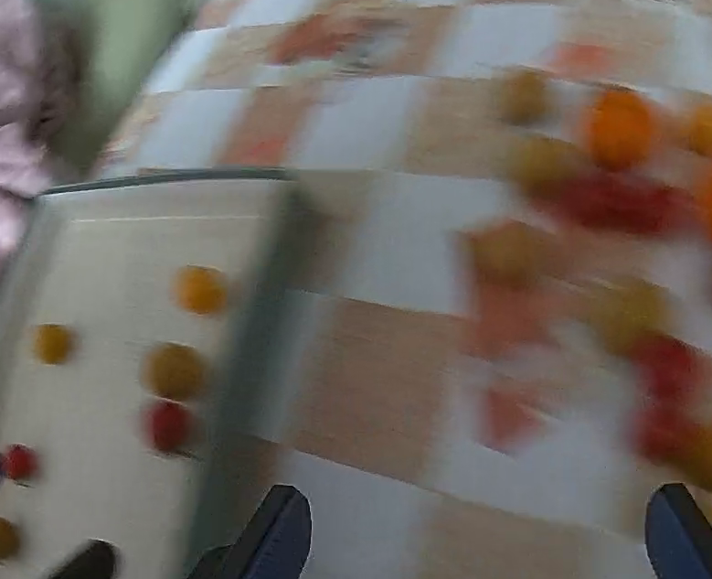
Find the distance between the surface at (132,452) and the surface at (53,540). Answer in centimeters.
7.9 cm
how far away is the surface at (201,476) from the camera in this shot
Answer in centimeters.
19.5 cm
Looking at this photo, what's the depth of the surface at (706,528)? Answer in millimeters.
78 mm
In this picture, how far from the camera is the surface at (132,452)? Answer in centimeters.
24.9 cm
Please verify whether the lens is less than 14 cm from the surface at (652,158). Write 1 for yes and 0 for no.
0
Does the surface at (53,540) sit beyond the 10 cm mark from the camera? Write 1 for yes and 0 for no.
1
